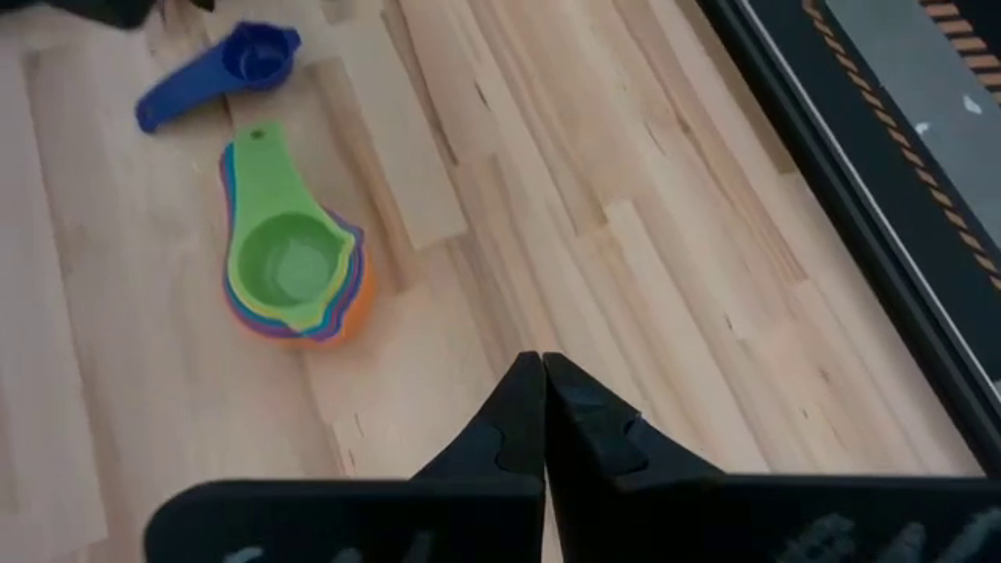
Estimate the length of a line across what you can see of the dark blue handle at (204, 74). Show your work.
Physical size: about 12.1 cm
Opposite edges: (142, 97), (299, 40)
Apparent size = sqrt((299 - 142)^2 + (97 - 40)^2) = 167 px
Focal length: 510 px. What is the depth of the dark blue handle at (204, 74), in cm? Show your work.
Depth = focal length * physical size / apparent size = 510 * 12.1 / 167 = 37.0 cm
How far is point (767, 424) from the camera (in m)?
0.335
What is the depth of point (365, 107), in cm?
38.9
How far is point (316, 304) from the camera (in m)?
0.281
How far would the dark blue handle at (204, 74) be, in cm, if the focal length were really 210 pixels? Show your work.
Depth = focal length * physical size / apparent size = 210 * 12.1 / 167 = 15.2 cm
